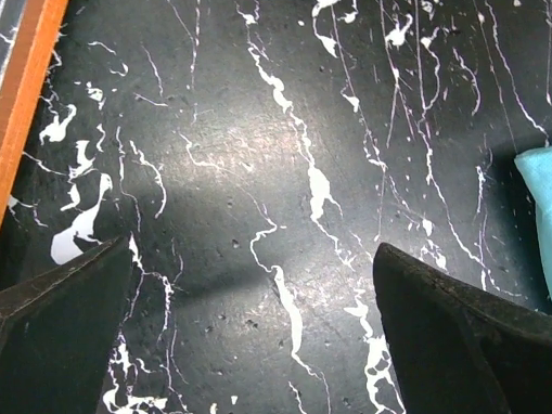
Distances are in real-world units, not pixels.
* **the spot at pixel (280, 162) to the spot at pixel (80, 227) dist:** 107 mm
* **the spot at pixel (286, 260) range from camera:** 229 mm
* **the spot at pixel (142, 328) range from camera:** 213 mm
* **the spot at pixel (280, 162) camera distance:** 227 mm
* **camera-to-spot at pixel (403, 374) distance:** 119 mm
